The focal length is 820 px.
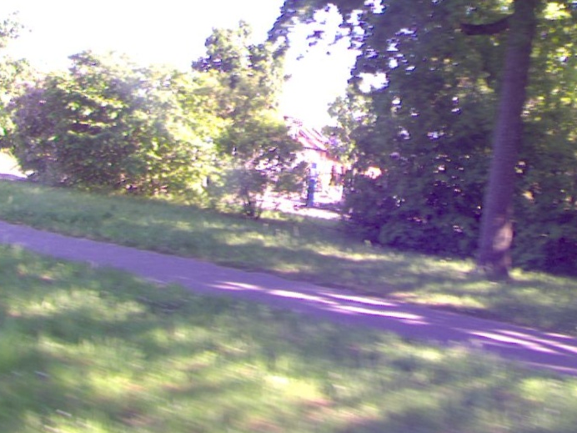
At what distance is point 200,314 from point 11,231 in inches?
260

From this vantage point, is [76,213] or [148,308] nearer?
[148,308]

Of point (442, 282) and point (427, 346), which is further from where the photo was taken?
point (442, 282)

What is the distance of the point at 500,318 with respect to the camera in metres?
9.34

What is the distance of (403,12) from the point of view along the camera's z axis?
38.1 ft

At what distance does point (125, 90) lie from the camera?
2105 cm

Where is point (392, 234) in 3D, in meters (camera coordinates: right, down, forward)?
(2.07, 0.35, 16.26)

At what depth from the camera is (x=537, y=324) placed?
9.11 m

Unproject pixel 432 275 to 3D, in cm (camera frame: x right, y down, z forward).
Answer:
(201, 79, 1140)

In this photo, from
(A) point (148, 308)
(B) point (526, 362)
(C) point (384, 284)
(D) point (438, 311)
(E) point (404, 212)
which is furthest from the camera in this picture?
(E) point (404, 212)

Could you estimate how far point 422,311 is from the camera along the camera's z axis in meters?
9.46

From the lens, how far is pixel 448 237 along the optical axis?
16082 millimetres

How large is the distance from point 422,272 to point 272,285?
8.84 ft

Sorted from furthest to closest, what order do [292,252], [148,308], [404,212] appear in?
[404,212], [292,252], [148,308]

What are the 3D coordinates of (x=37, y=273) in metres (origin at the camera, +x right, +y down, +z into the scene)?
(-2.50, 0.54, 8.36)

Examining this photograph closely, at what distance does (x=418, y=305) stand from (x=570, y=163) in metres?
6.70

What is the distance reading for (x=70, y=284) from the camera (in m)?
8.05

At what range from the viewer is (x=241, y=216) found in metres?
19.0

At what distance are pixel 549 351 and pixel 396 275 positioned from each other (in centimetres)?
364

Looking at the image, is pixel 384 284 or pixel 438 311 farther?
pixel 384 284

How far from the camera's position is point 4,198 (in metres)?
17.1

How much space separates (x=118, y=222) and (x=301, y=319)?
24.1 feet

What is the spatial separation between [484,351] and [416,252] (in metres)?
8.98
